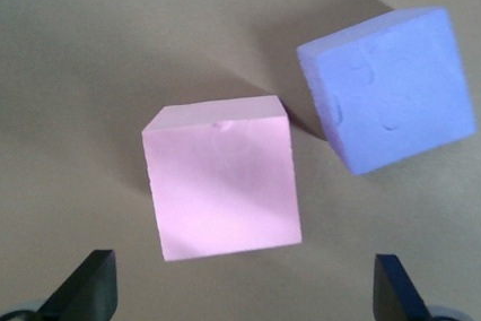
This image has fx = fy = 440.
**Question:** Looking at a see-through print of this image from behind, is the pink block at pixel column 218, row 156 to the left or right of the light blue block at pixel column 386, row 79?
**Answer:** right

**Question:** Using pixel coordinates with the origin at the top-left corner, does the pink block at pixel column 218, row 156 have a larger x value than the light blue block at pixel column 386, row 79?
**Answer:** no

